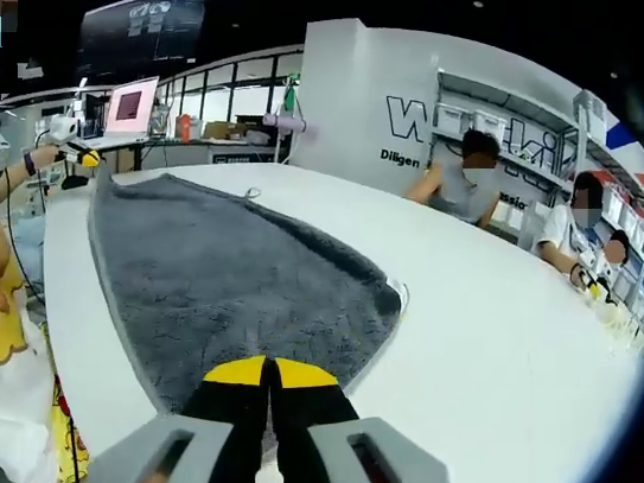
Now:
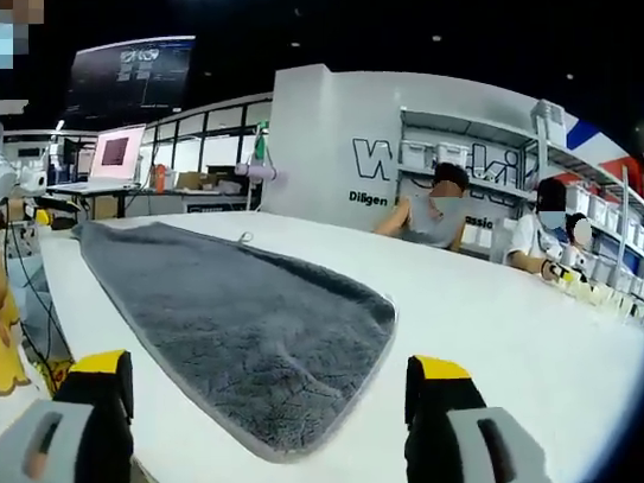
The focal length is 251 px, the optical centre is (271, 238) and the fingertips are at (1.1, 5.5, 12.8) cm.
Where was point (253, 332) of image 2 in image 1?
[225, 313]
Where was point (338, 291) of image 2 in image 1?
[343, 266]
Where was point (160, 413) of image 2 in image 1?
[110, 397]
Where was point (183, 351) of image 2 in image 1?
[146, 329]
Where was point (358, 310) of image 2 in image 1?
[360, 294]
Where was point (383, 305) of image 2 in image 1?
[389, 293]
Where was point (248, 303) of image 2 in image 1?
[235, 275]
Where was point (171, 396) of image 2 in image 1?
[127, 381]
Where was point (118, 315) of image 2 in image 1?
[97, 281]
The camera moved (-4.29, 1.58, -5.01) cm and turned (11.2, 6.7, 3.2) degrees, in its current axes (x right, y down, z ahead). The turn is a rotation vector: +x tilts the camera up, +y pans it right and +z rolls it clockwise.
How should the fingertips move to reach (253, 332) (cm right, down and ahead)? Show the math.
In image 1: (225, 313)
Lens distortion: small
With the camera's turn undone = (225, 313) rotated by (-11.2, -6.7, -3.2) degrees = (195, 378)
Disparity in x = 195 - 253 = -58 px
Pixels from centre = 195 - 271 = -76 px
Depth = (focal length × move right - pixels from centre × move ahead) / disparity = (251 × (-4.29) - (-76) × (-5.01)) / (-58) = (-1076.79 - 380.76) / (-58) = -1457.55 / (-58) = 25.1 cm
Right of the camera ≈ -1.9 cm
Down from the camera ≈ 10.1 cm
Offset = (right, down, depth) - fingertips = (-1.9, 10.1, 25.1) - (1.1, 5.5, 12.8) = (-3.0, 4.6, 12.3) cm
Between the fingers? no
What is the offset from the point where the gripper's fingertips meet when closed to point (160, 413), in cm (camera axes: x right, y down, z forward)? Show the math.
In image 1: (110, 397)
Lens distortion: too large to triangulate
Depth by eye ≈ 13.8 cm
Right of the camera ≈ -8.2 cm
Down from the camera ≈ 13.0 cm
Offset = (right, down, depth) - fingertips = (-8.2, 13.0, 13.8) - (1.1, 5.5, 12.8) = (-9.3, 7.5, 1.0) cm
Between the fingers? no
